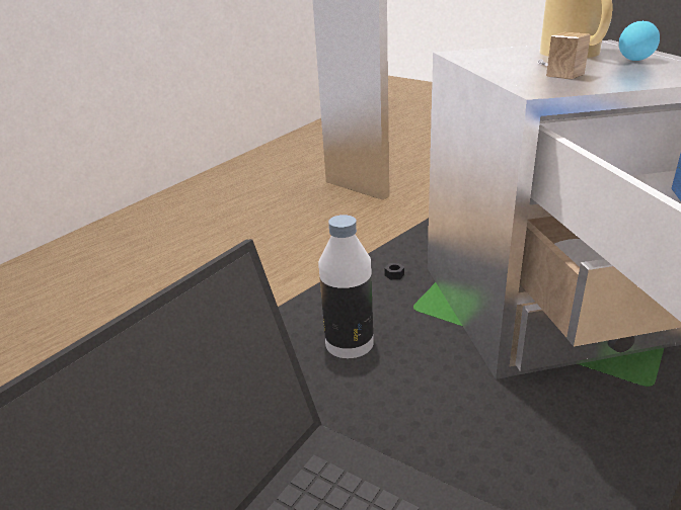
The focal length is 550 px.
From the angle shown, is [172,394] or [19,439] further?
[172,394]

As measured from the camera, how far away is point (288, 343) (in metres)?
0.518

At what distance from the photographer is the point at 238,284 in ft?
1.550

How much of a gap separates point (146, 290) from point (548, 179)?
237.3 centimetres

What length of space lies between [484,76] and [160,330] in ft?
1.259

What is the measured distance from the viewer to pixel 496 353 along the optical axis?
59.6 centimetres

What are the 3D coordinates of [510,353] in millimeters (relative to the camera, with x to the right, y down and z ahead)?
(186, 108, 592)

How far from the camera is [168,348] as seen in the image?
0.419m

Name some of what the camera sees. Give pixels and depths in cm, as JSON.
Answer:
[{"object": "nut", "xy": [394, 271], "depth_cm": 79.6}, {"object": "block", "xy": [568, 55], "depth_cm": 50.7}, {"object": "bottle", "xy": [346, 290], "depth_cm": 60.8}, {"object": "ball", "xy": [638, 40], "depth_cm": 55.5}]

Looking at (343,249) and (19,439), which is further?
(343,249)

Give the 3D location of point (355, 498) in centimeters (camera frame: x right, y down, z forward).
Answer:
(1.3, 21.1, 47.4)

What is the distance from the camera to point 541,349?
1.908ft

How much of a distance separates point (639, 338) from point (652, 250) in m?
0.291

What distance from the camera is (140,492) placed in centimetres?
40.0

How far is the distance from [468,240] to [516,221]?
0.410ft

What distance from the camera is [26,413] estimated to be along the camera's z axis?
0.343 meters

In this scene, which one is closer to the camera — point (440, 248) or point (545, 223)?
point (545, 223)

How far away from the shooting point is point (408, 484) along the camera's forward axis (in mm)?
484
